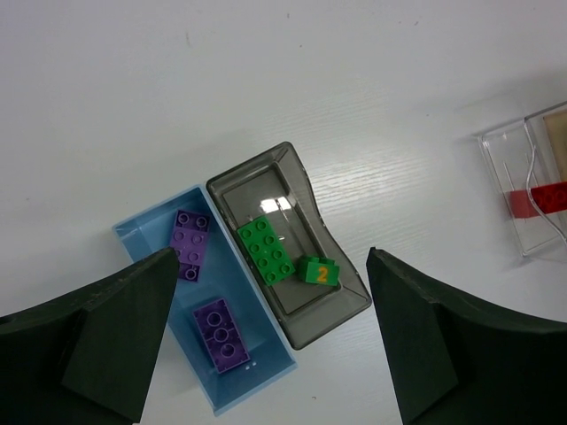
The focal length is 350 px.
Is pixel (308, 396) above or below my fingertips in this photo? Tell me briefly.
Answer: In the photo, pixel (308, 396) is below the fingertips.
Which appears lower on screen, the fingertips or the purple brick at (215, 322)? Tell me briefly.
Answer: In the shot, the purple brick at (215, 322) appears lower than the fingertips.
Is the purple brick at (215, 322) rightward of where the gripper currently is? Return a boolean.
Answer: False
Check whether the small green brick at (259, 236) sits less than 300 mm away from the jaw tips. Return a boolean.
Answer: True
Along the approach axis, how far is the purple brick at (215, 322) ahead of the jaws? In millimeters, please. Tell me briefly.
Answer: 43 mm.
